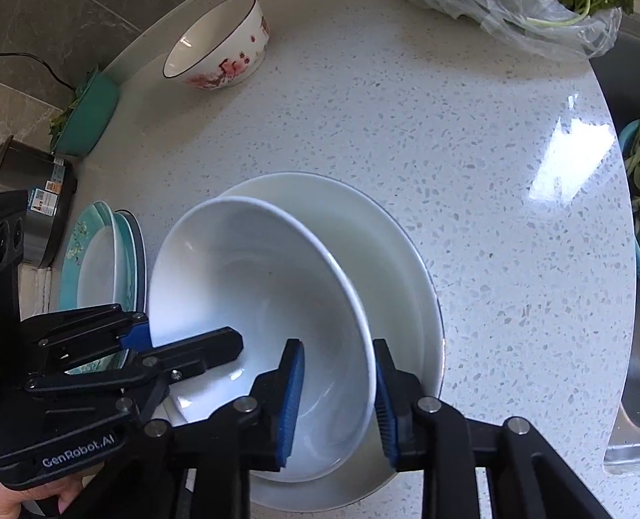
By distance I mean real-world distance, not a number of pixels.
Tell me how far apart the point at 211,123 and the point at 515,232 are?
0.274 m

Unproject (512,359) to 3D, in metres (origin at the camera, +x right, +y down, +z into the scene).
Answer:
(0.098, 0.050, 0.125)

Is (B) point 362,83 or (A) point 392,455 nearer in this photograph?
(A) point 392,455

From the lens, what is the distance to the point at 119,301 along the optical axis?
21.7 cm

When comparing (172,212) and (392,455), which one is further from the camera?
(172,212)

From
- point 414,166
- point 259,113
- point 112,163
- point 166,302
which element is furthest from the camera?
point 112,163

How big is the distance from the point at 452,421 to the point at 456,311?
88 millimetres

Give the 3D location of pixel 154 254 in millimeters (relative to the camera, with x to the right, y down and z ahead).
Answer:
(-158, -6, 258)

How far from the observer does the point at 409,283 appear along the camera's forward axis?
10.8cm

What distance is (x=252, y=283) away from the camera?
0.146 meters

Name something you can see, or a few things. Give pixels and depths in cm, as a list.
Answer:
- white bowl (252, 304): 14.9 cm
- white plate (381, 245): 11.2 cm
- speckled counter (430, 117): 16.9 cm

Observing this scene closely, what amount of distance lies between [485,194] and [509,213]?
0.017 metres

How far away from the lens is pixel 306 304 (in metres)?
0.136

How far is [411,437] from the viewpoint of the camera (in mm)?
66

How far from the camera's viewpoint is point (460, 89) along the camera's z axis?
0.163 m

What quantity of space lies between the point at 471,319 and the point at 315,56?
24.3 centimetres

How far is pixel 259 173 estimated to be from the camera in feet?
0.716

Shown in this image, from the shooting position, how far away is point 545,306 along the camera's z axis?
0.402ft
